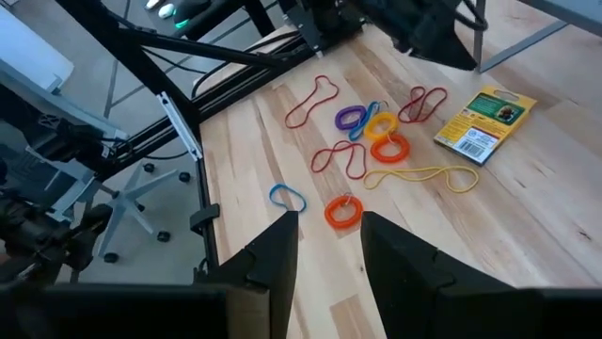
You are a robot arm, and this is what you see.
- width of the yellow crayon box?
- Somewhere near 7.0 cm.
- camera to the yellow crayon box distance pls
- I'd estimate 40.4 cm.
